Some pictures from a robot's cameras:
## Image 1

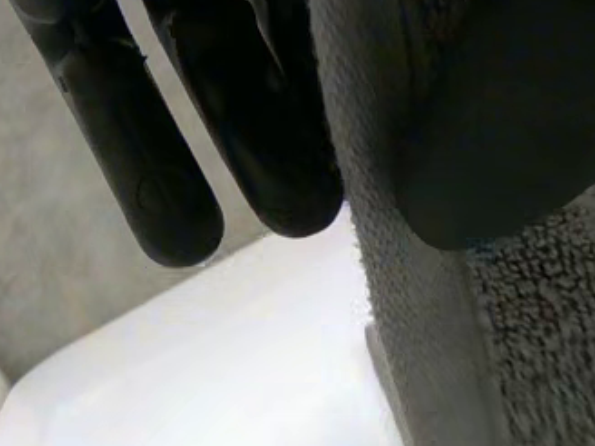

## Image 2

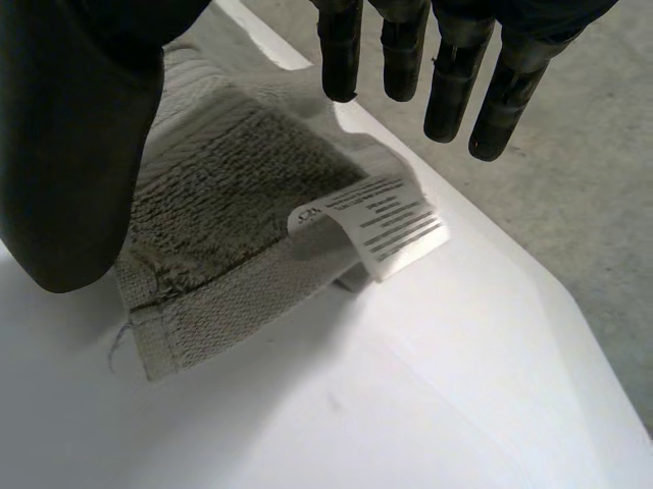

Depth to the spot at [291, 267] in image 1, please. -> About 60.7 cm.
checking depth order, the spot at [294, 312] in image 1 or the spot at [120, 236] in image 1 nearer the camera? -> Going with the spot at [294, 312] in image 1.
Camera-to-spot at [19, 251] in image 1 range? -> About 67.9 cm from the camera.
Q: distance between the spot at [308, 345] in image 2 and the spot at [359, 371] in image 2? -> Best guess: 2.7 cm.
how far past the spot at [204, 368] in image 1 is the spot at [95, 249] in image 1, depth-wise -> Roughly 17.5 cm.
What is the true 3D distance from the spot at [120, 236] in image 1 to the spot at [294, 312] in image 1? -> Somewhere around 23.7 cm.
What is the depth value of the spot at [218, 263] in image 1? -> It's 68.4 cm away.
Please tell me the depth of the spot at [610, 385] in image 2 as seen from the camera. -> The spot at [610, 385] in image 2 sits about 42.8 cm away.
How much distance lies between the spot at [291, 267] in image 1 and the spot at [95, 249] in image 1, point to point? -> About 20.1 cm.
